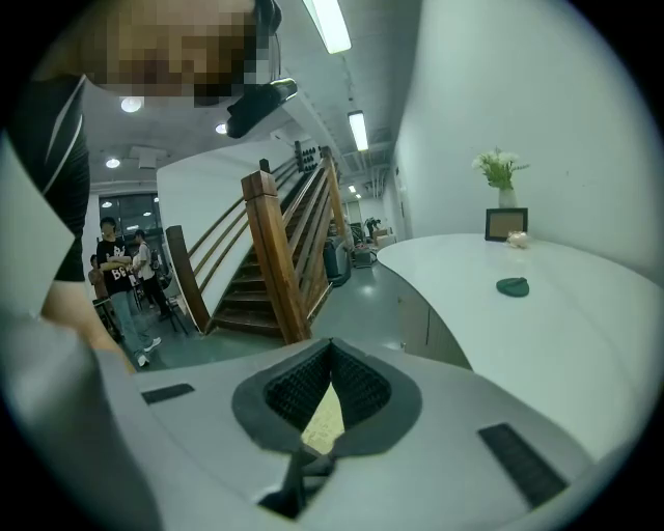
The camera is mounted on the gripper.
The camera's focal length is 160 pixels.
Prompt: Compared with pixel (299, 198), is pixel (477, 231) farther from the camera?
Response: No

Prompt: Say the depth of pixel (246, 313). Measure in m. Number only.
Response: 1.56

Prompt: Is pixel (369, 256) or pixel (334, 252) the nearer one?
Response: pixel (334, 252)

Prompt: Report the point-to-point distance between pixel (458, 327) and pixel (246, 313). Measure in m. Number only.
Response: 1.85

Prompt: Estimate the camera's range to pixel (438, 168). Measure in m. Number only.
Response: 1.08

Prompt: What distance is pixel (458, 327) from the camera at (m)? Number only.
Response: 0.15

